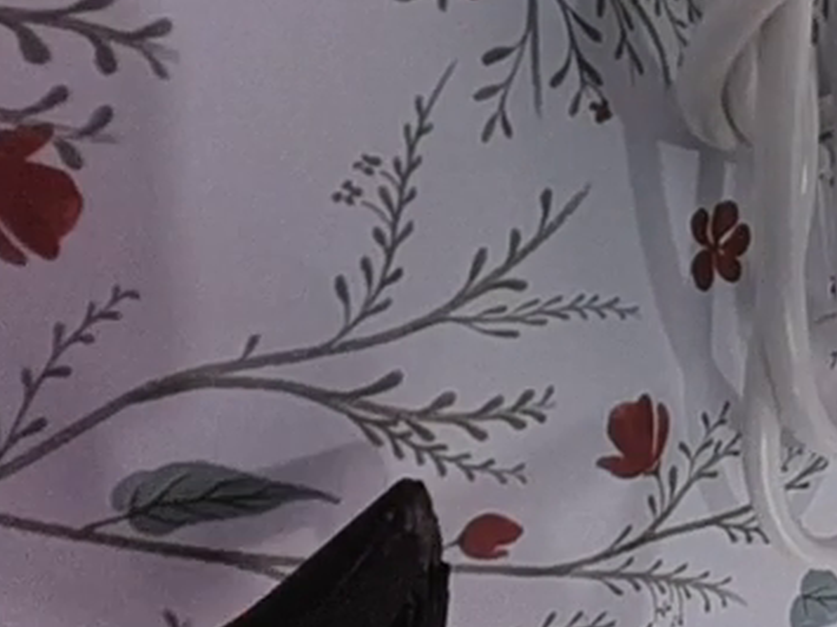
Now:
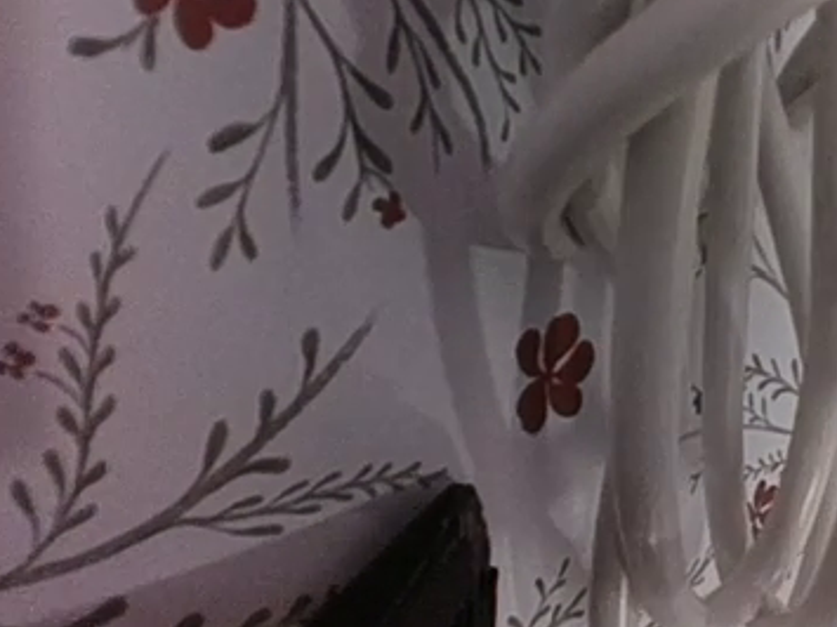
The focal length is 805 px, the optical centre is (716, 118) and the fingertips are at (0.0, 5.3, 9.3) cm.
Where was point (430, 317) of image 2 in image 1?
[629, 189]
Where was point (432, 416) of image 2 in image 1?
[629, 263]
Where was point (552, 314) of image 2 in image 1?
[718, 200]
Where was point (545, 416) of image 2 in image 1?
[713, 278]
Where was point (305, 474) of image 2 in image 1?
[537, 294]
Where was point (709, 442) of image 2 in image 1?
out of view
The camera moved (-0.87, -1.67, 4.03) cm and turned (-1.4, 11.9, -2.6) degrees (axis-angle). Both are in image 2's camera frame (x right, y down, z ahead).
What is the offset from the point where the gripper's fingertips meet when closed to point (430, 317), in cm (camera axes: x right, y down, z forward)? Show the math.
Same point in image 1: (629, 189)
Lens distortion: significant, but it mostly cancels in the depth
With the camera's turn undone = (629, 189) rotated by (1.4, -11.9, 2.6) degrees = (451, 164)
Shift in y = 164 - 317 = -153 px
Pixels from centre = 164 - 118 = 46 px
Depth = (focal length · move down - pixels from centre · move ahead) / shift = (805 · (-1.67) - 46 · 4.03) / (-153) = (-1344.35 - 185.38) / (-153) = -1529.73 / (-153) = 10.0 cm
Right of the camera ≈ -3.8 cm
Down from the camera ≈ 2.6 cm
From the fingertips = (right, down, depth) - fingertips = (-3.8, 2.6, 10.0) - (0.0, 5.3, 9.3) = (-3.8, -2.7, 0.7) cm
Between the fingers? no
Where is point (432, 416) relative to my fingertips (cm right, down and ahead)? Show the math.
Same point in image 1: (629, 263)
Lens distortion: too large to triangulate
Depth by eye ≈ 9.2 cm
Right of the camera ≈ -3.6 cm
Down from the camera ≈ 3.7 cm
From the fingertips = (right, down, depth) - fingertips = (-3.6, 3.7, 9.2) - (0.0, 5.3, 9.3) = (-3.6, -1.6, -0.1) cm
Between the fingers? maybe
